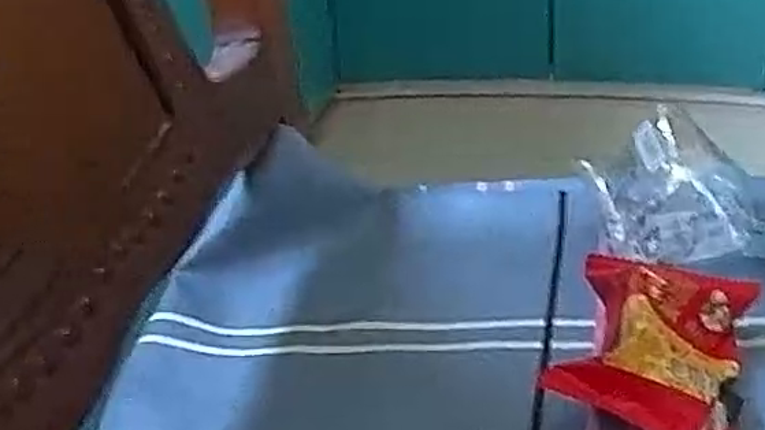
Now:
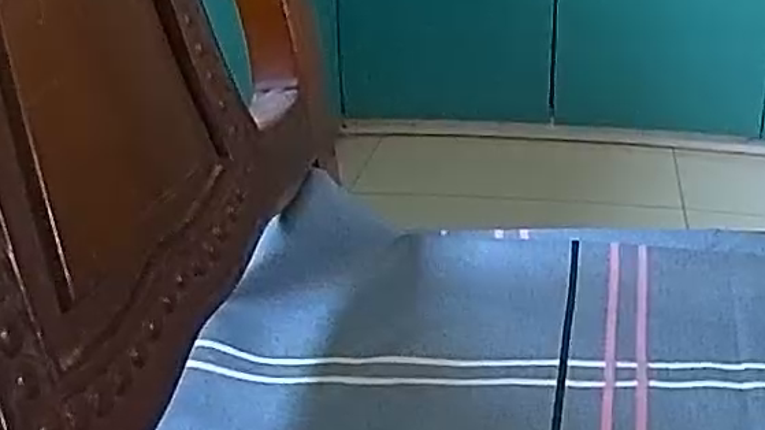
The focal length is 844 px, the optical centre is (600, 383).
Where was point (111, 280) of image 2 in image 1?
[36, 252]
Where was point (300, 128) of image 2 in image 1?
[263, 83]
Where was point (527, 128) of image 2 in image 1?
[526, 85]
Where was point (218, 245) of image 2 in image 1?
[161, 210]
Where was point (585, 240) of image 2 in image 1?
[573, 190]
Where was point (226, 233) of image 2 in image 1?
[171, 196]
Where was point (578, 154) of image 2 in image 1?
[579, 110]
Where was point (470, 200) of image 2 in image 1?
[469, 161]
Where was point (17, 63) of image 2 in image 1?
out of view
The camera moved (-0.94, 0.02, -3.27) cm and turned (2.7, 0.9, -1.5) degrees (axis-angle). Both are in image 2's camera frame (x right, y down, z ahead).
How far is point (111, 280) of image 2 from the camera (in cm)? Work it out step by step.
Match in image 1: (36, 252)
Lens distortion: too large to triangulate
Depth: about 22.7 cm
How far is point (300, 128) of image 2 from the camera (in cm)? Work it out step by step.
Match in image 1: (263, 83)
Lens distortion: too large to triangulate
Depth: about 38.0 cm
